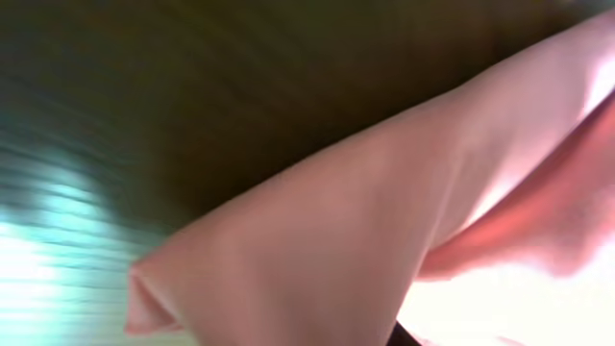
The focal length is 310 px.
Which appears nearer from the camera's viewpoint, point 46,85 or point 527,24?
point 46,85

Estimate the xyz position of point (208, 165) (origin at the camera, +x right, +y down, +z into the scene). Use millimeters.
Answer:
(-20, -2, 62)

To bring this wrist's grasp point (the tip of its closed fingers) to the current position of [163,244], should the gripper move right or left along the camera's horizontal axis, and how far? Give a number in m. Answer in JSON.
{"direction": "left", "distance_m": 0.031}

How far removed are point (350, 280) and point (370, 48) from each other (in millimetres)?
49

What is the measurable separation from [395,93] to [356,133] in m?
0.01

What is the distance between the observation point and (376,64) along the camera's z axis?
63 millimetres

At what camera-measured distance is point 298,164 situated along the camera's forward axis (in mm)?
73

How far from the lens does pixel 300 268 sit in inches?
2.71

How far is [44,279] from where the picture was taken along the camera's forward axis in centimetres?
6.3

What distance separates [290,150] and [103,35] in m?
0.04

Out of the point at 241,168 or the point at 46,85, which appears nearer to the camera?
the point at 46,85

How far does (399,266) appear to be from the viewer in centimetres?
7.1

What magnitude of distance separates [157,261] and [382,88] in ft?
0.20

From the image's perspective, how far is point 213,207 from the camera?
6.9 centimetres

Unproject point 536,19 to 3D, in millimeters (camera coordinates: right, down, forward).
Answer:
(55, -37, 74)

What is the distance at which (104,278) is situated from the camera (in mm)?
69

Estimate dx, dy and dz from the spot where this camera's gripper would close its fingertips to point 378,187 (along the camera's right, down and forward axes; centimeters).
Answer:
(1.7, -3.0, -2.2)

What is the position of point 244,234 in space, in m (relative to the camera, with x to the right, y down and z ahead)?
(-0.014, 0.013, 0.068)

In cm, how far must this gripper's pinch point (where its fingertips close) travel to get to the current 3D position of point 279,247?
3.2

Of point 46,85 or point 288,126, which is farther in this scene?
point 288,126

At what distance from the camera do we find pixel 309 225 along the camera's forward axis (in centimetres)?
7.0

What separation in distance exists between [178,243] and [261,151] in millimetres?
27

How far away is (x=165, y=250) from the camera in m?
0.07

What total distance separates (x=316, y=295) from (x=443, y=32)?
0.206 feet
